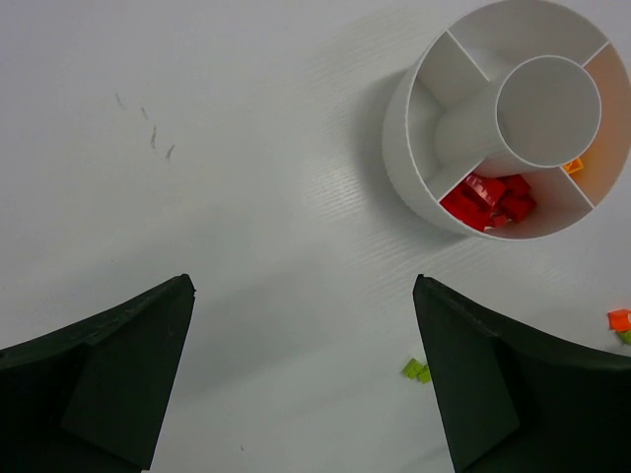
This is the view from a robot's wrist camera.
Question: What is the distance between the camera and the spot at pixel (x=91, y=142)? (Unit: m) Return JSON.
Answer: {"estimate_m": 0.308}

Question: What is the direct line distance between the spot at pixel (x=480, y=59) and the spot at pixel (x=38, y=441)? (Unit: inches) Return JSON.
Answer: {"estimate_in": 13.3}

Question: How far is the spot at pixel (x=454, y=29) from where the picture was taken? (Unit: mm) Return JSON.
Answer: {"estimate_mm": 237}

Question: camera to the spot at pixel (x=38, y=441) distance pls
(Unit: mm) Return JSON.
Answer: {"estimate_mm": 69}

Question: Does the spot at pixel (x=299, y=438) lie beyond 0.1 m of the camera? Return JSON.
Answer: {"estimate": true}

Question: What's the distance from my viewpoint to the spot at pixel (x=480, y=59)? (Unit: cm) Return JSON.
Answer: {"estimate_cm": 29.9}

